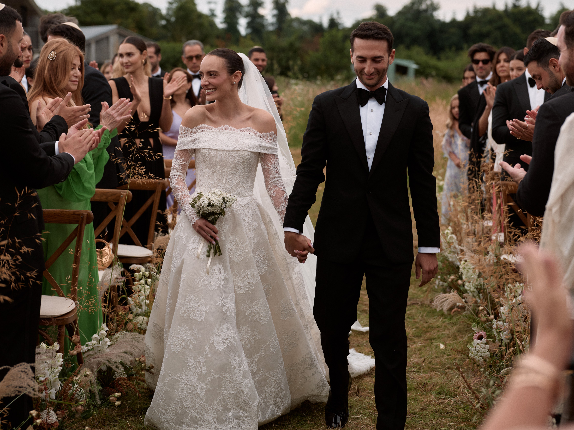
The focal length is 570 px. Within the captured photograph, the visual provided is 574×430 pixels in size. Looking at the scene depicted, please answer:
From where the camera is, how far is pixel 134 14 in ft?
194

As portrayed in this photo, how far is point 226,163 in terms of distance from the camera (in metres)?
3.79

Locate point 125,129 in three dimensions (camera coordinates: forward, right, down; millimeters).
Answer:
(6005, -1694, -902)

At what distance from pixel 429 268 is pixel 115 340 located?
85.6 inches

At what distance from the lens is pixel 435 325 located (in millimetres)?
5592

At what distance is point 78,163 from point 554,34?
4.19 m

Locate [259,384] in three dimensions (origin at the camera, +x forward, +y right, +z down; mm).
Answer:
(3654, -172, 1083)

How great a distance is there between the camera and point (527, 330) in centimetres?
375

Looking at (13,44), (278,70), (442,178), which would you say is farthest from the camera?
(278,70)

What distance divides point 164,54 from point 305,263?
38.0 metres

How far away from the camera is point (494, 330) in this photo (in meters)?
4.25

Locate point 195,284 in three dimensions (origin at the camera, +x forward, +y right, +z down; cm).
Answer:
(353, -56, 43)

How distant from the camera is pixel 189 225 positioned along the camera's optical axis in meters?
3.73

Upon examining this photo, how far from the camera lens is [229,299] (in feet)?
11.7

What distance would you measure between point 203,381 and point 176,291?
1.98ft

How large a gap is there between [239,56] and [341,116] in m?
1.05

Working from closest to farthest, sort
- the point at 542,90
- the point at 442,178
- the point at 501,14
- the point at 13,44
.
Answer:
1. the point at 13,44
2. the point at 542,90
3. the point at 442,178
4. the point at 501,14

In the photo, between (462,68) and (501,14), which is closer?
(462,68)

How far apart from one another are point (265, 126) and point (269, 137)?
0.08m

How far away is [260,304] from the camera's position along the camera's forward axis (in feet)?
12.1

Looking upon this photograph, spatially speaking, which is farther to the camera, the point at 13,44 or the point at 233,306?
the point at 233,306

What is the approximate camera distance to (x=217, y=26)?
2927 inches

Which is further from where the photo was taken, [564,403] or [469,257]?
[469,257]
